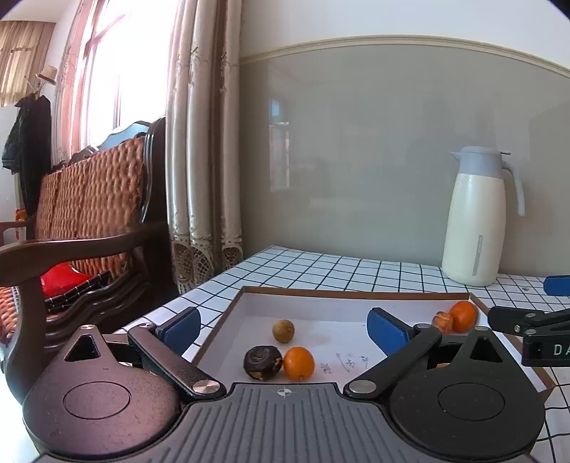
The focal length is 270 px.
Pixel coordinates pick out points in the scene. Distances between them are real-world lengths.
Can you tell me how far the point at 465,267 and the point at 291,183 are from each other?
0.47 m

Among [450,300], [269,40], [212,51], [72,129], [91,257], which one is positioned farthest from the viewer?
[72,129]

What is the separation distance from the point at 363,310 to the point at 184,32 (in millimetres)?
821

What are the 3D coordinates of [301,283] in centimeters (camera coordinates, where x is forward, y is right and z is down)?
(48.4, 3.0, 6.8)

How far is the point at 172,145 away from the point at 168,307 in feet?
1.47

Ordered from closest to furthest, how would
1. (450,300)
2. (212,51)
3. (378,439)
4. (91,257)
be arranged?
(378,439) < (450,300) < (91,257) < (212,51)

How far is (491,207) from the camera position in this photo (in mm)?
390

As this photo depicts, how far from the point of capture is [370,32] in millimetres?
496

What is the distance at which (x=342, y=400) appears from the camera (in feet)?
0.18

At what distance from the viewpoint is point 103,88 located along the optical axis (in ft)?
3.81

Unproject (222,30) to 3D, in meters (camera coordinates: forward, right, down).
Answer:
(0.552, -0.175, -0.609)

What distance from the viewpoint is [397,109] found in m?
0.53

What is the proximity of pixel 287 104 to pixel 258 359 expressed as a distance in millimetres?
625

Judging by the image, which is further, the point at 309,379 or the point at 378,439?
the point at 309,379

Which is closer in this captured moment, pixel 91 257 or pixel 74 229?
pixel 91 257

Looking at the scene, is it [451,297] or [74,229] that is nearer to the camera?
[451,297]

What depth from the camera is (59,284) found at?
2.142 feet

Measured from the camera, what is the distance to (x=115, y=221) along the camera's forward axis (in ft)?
2.44

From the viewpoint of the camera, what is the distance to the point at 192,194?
2.076ft

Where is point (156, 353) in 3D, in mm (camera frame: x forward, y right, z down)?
(75, -42, 35)

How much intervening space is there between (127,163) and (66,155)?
1.14 metres

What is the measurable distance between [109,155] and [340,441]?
1083 millimetres

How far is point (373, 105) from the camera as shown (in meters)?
0.55
